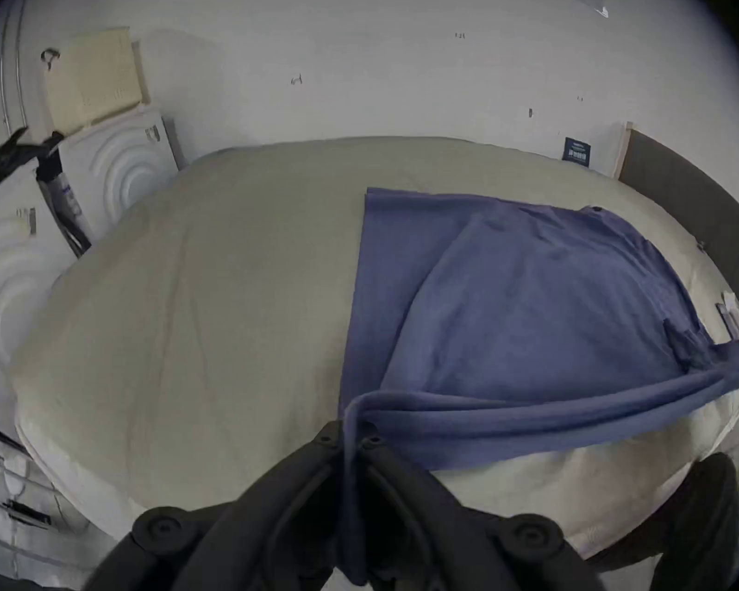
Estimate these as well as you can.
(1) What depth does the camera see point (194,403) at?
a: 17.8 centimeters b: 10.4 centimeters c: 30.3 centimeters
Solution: a: 17.8 centimeters
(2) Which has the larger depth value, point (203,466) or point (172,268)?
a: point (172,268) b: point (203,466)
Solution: a: point (172,268)
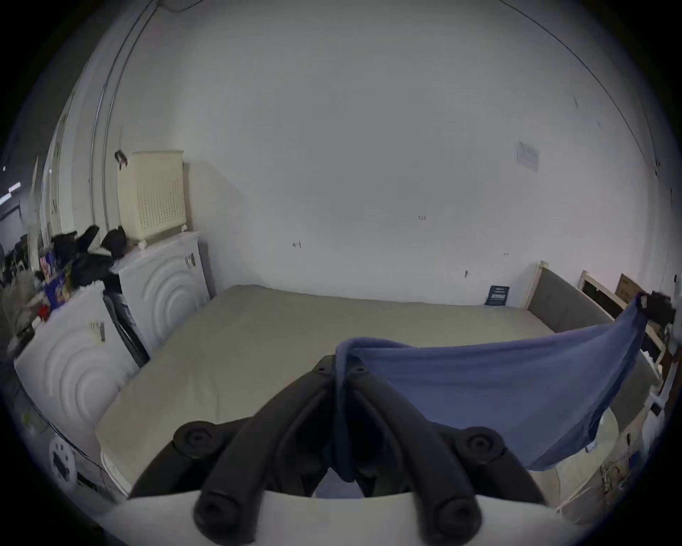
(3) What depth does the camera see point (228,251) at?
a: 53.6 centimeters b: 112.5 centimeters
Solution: b: 112.5 centimeters
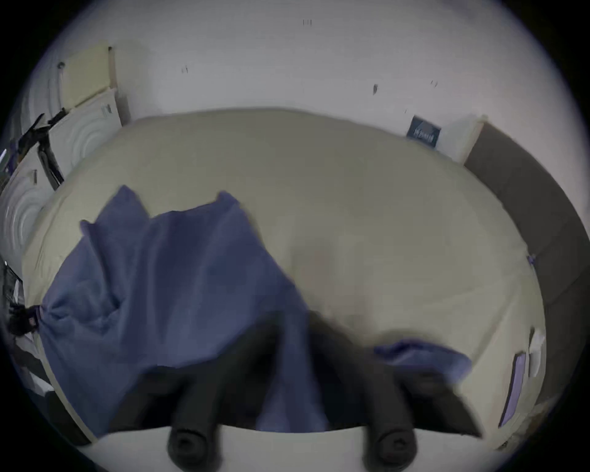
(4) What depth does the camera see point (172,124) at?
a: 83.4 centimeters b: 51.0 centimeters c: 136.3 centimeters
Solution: b: 51.0 centimeters
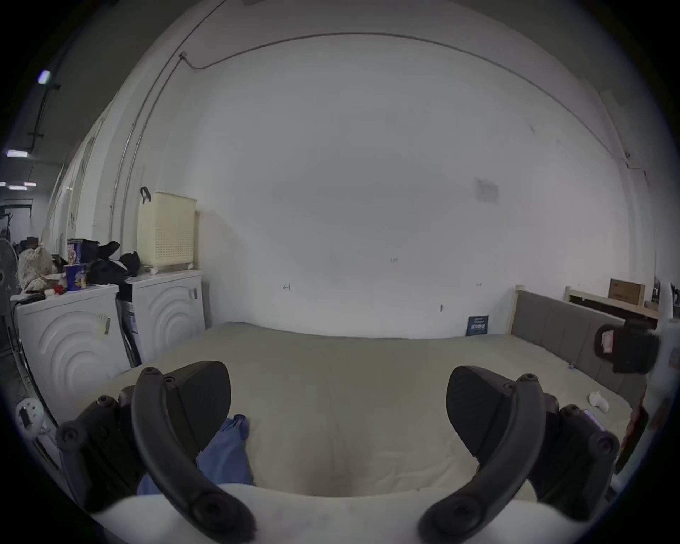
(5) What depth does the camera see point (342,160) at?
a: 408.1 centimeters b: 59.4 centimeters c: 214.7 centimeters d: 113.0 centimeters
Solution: d: 113.0 centimeters
